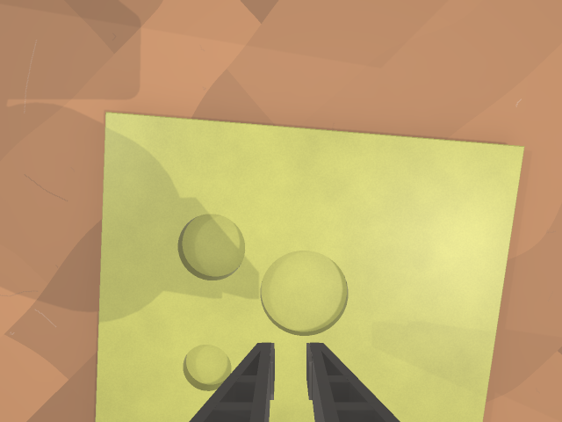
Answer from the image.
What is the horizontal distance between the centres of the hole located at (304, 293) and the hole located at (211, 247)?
About 5.3 centimeters

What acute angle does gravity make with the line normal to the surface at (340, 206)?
About 0 degrees

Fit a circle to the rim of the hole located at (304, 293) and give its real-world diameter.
About 4.5 centimeters

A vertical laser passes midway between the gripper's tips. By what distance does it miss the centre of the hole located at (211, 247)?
About 5.1 centimeters

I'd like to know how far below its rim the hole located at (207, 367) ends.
About 0.6 centimeters

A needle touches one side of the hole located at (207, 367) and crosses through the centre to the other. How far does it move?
About 2.6 centimeters

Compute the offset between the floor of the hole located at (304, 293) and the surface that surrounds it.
About 0.5 centimeters

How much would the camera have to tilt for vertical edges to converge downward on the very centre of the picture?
About 6 degrees

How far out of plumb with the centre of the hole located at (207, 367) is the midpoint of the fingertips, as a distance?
About 5.7 centimeters

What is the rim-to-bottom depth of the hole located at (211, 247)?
About 0.8 centimeters

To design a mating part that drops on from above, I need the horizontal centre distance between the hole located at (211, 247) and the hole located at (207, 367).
About 6.5 centimeters

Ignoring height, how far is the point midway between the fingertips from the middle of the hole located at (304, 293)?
About 0.9 centimeters

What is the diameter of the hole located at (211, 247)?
About 3.5 centimeters

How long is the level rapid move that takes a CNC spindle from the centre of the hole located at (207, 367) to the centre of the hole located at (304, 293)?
About 6.6 centimeters

